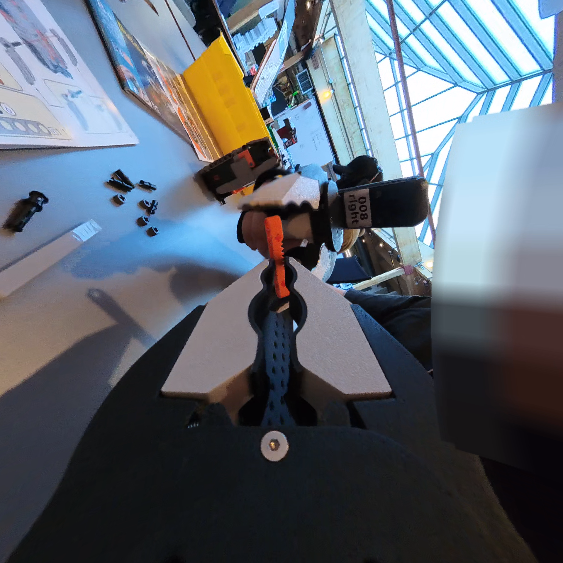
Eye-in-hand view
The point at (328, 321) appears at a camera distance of 3.4 inches.
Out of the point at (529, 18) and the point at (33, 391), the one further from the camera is the point at (529, 18).
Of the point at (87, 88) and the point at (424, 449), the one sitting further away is the point at (87, 88).
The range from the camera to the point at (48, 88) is 6.1 inches.
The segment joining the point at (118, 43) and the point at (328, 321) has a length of 15.0 inches.
